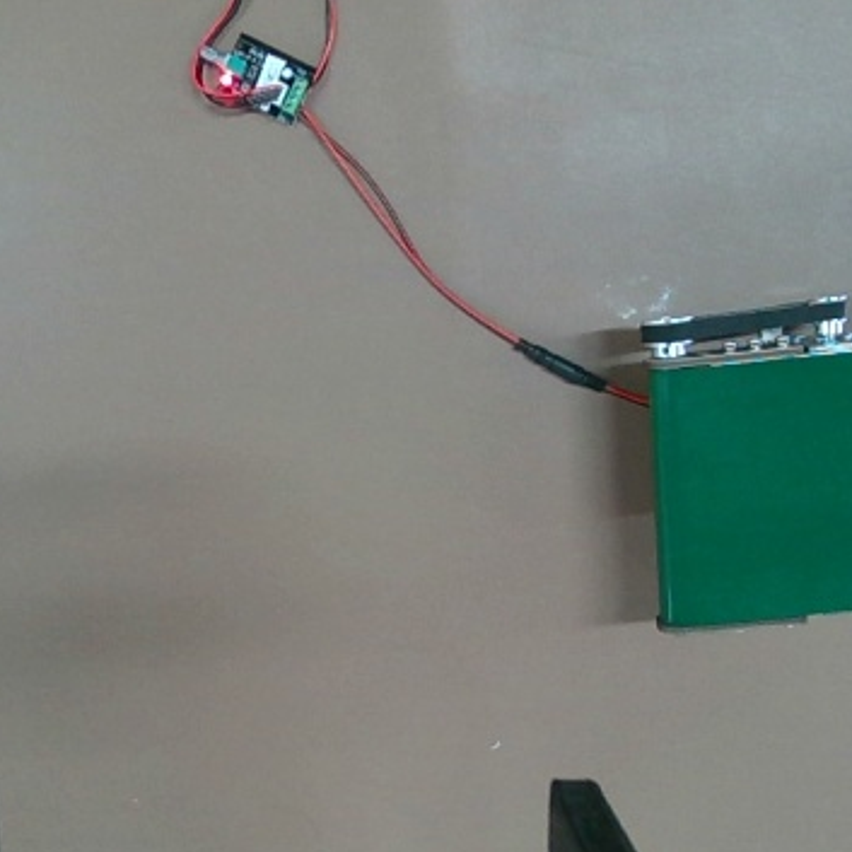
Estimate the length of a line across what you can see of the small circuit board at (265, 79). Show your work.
True size ≈ 5.2 cm
Endpoints: (225, 59), (305, 99)
Size in the image = √((305 − 225)² + (99 − 59)²) = 89 px
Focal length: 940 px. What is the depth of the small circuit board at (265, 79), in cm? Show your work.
Distance = focal length × true size ÷ size in the image = 940 × 5.2 ÷ 89 = 54.9 cm
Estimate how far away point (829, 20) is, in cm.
53.2
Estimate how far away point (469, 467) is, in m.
0.59
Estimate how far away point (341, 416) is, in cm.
58.5
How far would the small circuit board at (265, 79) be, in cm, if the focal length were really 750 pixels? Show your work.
Distance = focal length × true size ÷ size in the image = 750 × 5.2 ÷ 89 = 43.8 cm
